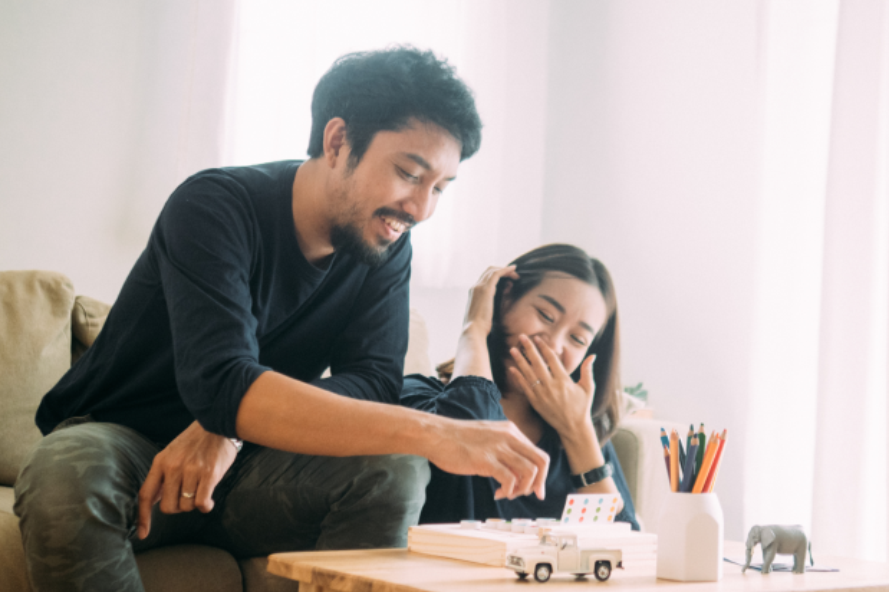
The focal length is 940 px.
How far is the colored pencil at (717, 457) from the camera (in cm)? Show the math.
Edges: (725, 429), (706, 492)
Real size parallel to the image plane ≈ 7.1 cm
Size in the image = √((725 − 706)² + (492 − 429)²) = 66 px
Distance = focal length × real size ÷ size in the image = 940 × 7.1 ÷ 66 = 101.1 cm
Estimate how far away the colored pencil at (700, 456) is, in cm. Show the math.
Edges: (703, 423), (697, 488)
Real size parallel to the image plane ≈ 6.9 cm
Size in the image = √((703 − 697)² + (488 − 423)²) = 65 px
Distance = focal length × real size ÷ size in the image = 940 × 6.9 ÷ 65 = 99.8 cm
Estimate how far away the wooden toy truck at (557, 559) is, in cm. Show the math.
Edges: (506, 557), (621, 555)
Real size parallel to the image plane ≈ 11.3 cm
Size in the image = √((621 − 506)² + (557 − 555)²) = 115 px
Distance = focal length × real size ÷ size in the image = 940 × 11.3 ÷ 115 = 92.4 cm
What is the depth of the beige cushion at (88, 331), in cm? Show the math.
Edges: (96, 300), (71, 364)
Real size parallel to the image plane ≈ 14.6 cm
Size in the image = √((96 − 71)² + (364 − 300)²) = 69 px
Distance = focal length × real size ÷ size in the image = 940 × 14.6 ÷ 69 = 198.9 cm
